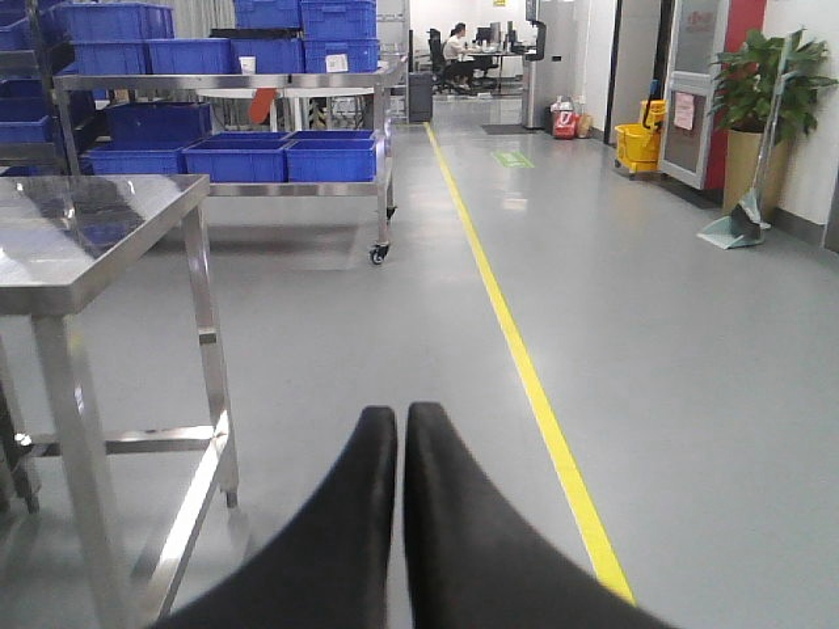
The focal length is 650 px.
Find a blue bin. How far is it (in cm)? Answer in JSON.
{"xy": [316, 160], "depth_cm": 296.7}
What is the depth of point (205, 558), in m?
1.356
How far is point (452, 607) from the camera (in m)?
0.061
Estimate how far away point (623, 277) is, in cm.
288.9
